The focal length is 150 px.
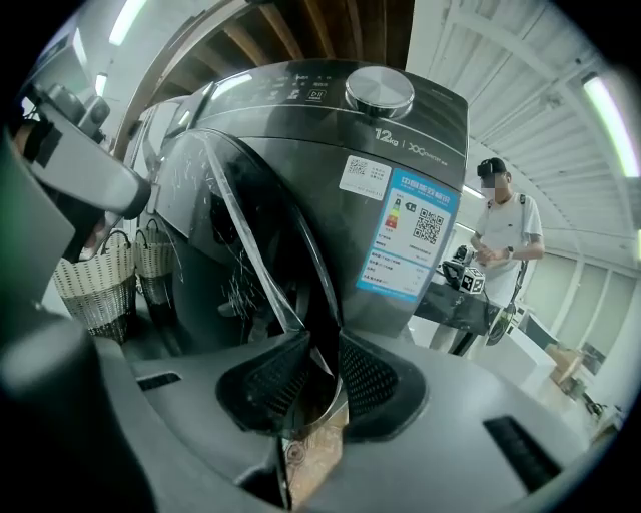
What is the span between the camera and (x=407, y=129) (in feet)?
0.34

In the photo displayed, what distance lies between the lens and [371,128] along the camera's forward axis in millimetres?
111

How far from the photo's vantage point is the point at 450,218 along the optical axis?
112 mm

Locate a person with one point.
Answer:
[501, 240]

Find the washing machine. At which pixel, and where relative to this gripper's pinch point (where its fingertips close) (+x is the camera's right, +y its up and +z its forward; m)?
(401, 169), offset (0.076, 0.127, 0.005)

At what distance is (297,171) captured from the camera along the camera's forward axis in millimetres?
130

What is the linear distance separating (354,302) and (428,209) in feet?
0.35

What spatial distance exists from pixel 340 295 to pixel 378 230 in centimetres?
6.8

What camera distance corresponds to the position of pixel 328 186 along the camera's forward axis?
12.6 centimetres

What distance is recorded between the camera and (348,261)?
131 mm

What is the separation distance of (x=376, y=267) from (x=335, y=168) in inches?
3.70

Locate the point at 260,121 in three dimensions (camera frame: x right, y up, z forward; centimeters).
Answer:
(-6.7, 14.9, 12.9)

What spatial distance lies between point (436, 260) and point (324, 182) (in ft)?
0.41

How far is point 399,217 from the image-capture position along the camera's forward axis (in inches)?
4.66

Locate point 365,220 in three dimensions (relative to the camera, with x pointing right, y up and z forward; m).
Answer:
(0.037, 0.029, 0.124)

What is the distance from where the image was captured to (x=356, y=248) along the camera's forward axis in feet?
0.42

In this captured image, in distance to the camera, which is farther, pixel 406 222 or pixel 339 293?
pixel 339 293
